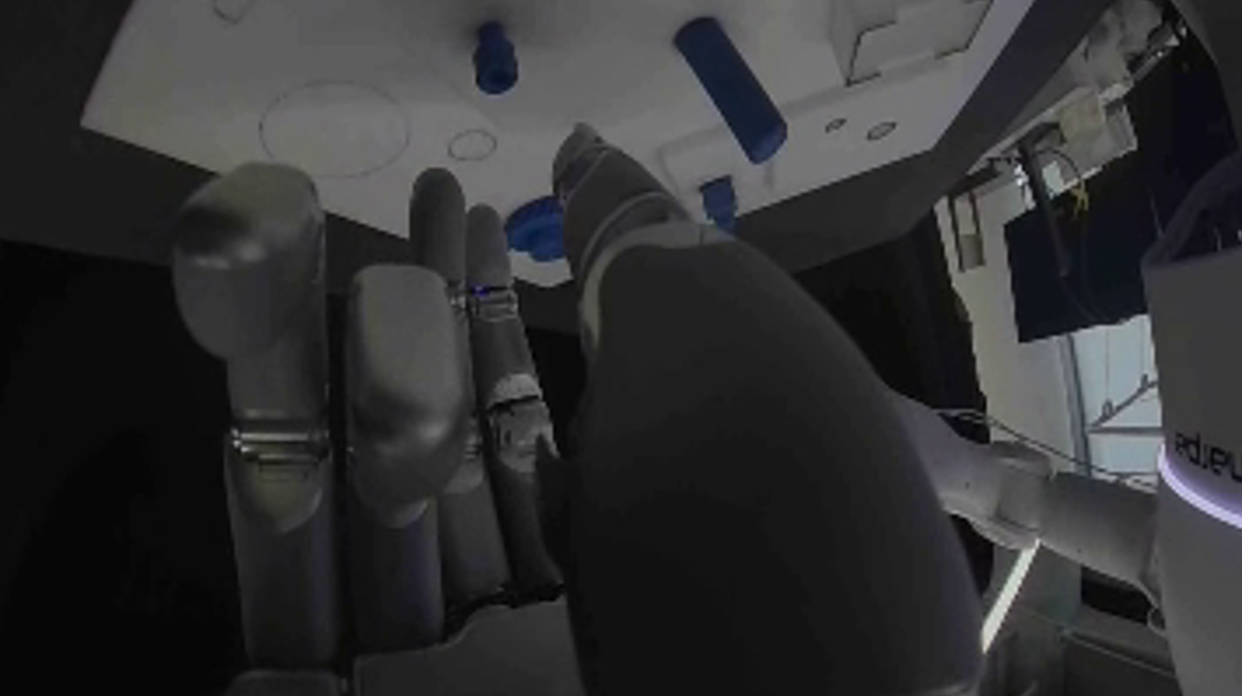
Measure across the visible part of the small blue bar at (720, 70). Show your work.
True size ≈ 4.8 cm
Edge pixels: (690, 25), (774, 151)
Apparent size = √((774 - 690)² + (151 - 25)²) = 151 px
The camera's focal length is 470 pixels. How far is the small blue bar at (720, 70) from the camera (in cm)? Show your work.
Distance = focal length · true size / apparent size = 470 · 4.8 / 151 = 14.9 cm
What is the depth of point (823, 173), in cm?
37.9
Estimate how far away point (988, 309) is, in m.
3.389
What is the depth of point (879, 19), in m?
0.161
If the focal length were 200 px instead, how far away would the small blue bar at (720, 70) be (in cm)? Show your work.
Distance = focal length · true size / apparent size = 200 · 4.8 / 151 = 6.4 cm
